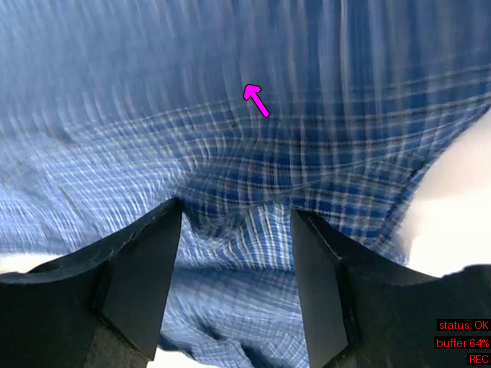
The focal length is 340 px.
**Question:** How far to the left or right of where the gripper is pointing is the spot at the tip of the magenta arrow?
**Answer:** 6 millimeters to the right

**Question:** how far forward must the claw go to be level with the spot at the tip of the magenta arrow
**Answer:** 10 millimeters

